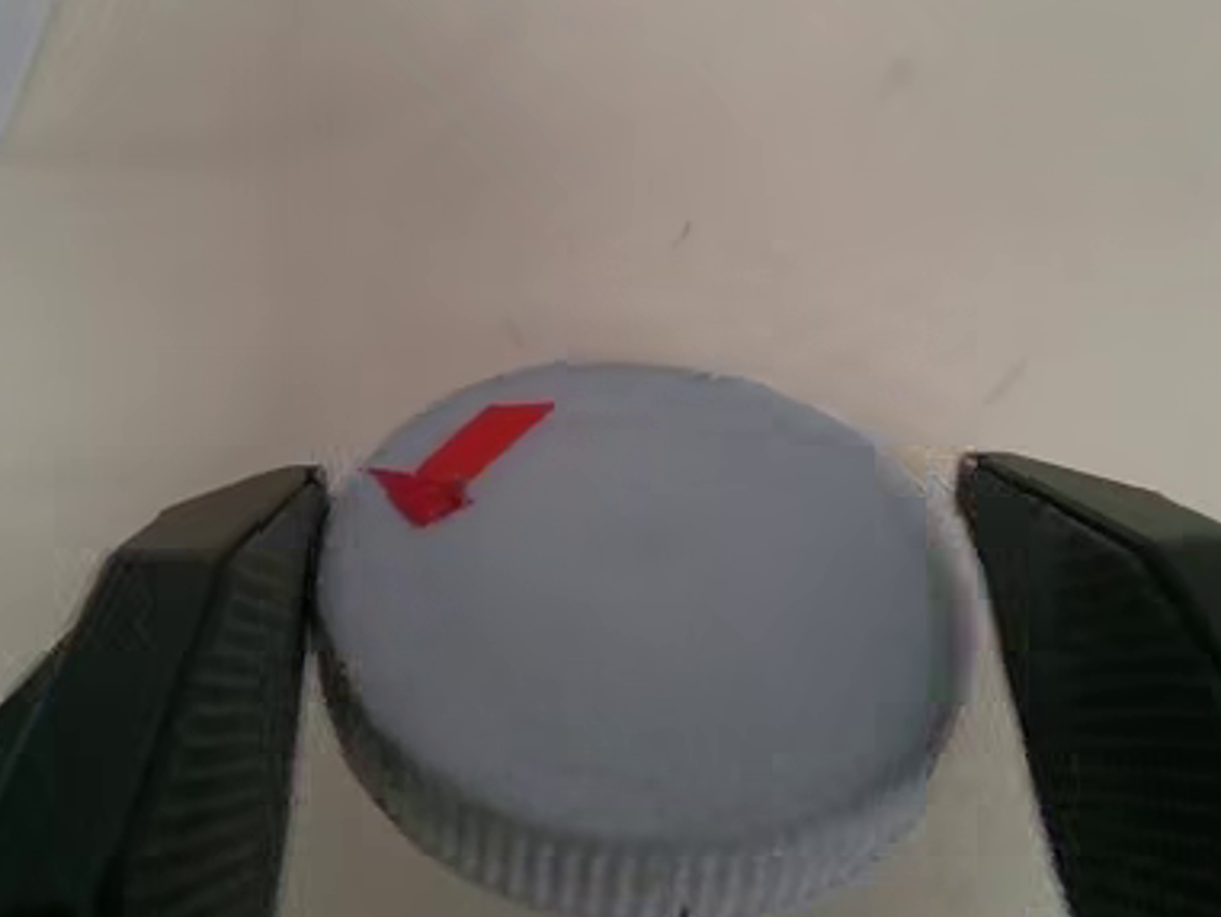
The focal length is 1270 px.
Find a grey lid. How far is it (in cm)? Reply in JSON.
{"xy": [648, 684], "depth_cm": 8.4}
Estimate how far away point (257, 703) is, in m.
0.08
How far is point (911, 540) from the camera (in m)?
0.09
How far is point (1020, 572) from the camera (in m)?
0.09
